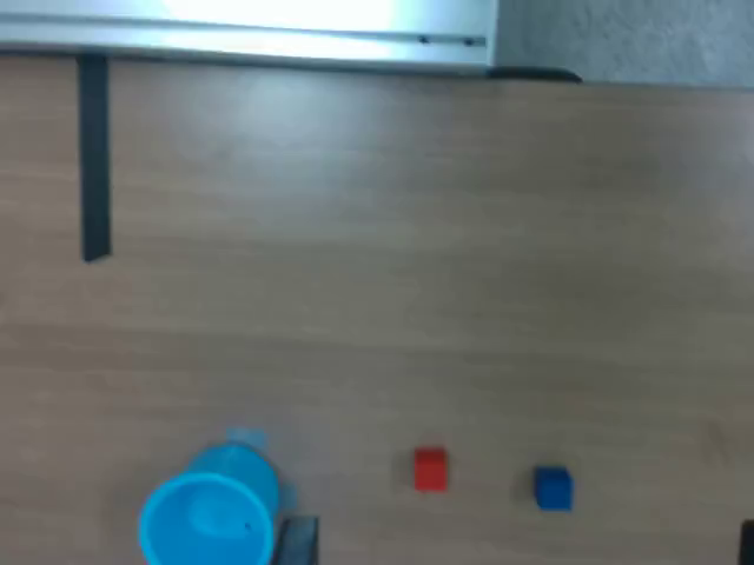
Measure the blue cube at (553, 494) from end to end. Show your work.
Actual span ≈ 3.3 cm
Endpoints: (553, 467), (553, 511)
Span in pixels = 511 − 467 = 44 px
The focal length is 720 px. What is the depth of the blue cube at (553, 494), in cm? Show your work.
Distance = focal length × actual span / span in pixels = 720 × 3.3 / 44 = 54.0 cm
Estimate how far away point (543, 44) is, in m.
1.337
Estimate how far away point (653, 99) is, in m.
0.531
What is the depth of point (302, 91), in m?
0.540
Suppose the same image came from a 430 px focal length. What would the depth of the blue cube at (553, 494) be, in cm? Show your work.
Distance = focal length × actual span / span in pixels = 430 × 3.3 / 44 = 32.2 cm
